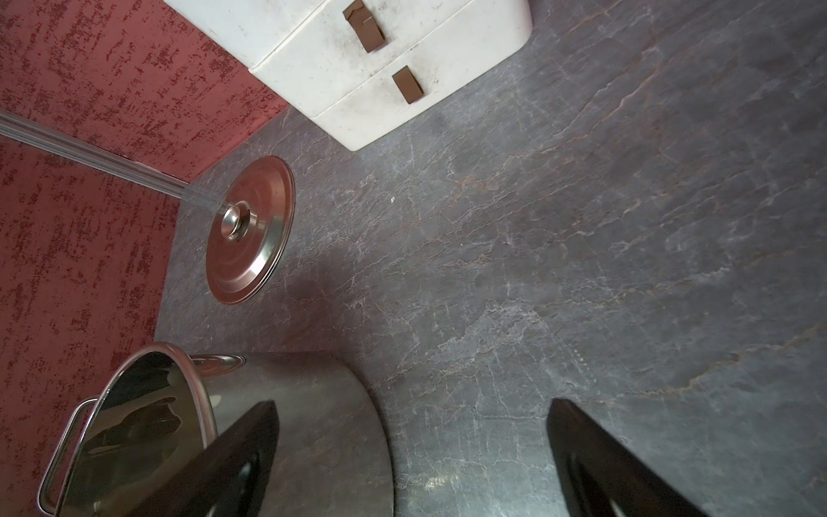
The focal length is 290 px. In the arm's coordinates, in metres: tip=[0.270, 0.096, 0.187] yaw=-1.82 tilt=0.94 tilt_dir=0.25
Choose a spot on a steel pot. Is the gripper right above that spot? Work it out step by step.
Steel pot: pixel (173, 399)
Where the gripper would land: (529, 383)
Error right in the picture ≈ -0.343 m
Error up in the picture ≈ -0.025 m
Picture right, in the arm's axes = (cos(yaw), sin(yaw)) = (cos(-1.82), sin(-1.82)) = (-0.247, -0.969)
Picture up, in the arm's axes = (-sin(yaw), cos(yaw)) = (0.969, -0.247)
Move = error right × picture right + error up × picture up = -0.343 × (-0.247, -0.969) + (-0.025) × (0.969, -0.247) = (0.060, 0.339) m
Goal = tip + move = (0.270, 0.096) + (0.060, 0.339) = (0.330, 0.435) m
Distance to move = √(0.060² + 0.339²) = 0.344 m
Lined up (within 0.02 m)? 0.344 ≥ 0.02, so no
